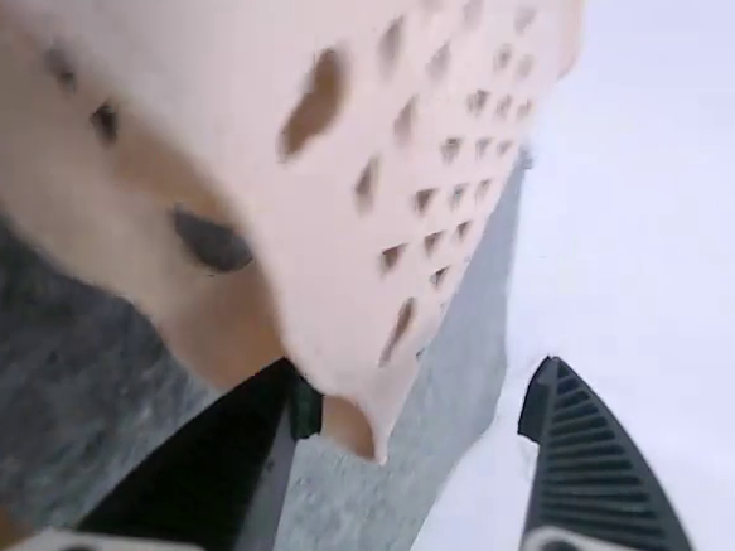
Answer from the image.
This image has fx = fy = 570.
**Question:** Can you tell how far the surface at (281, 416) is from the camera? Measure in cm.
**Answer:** 11.0 centimeters

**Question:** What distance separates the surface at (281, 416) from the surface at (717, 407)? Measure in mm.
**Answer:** 534 millimeters

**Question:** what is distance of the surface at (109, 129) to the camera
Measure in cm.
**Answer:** 13.6 centimeters

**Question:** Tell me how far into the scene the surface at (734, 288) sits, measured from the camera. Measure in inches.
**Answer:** 17.5 inches

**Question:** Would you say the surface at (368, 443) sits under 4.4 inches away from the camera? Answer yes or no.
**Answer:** no

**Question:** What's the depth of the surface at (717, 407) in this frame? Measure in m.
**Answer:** 0.516 meters

